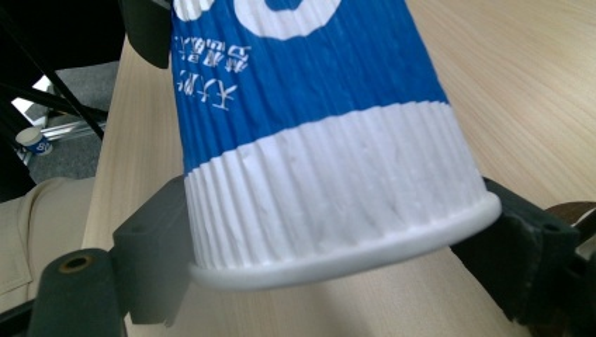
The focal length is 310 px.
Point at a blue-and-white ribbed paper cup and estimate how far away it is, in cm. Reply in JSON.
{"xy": [333, 183], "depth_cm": 5.4}
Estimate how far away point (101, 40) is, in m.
1.288
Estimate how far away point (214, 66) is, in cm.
6.1
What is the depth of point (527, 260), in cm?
6.6
